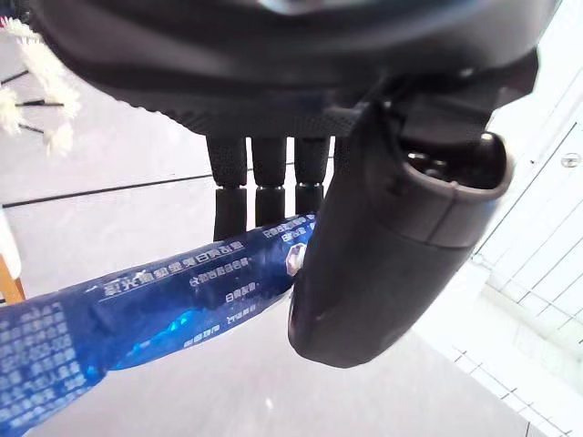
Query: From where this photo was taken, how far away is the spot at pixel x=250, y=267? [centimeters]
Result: 9.4 centimeters
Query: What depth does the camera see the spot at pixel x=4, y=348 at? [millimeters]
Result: 60 millimeters
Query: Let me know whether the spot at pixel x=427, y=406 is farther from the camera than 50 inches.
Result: No
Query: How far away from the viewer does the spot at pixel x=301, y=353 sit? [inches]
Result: 3.4 inches
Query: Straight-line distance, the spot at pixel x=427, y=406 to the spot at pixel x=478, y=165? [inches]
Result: 26.3 inches
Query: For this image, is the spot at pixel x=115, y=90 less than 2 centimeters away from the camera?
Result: No
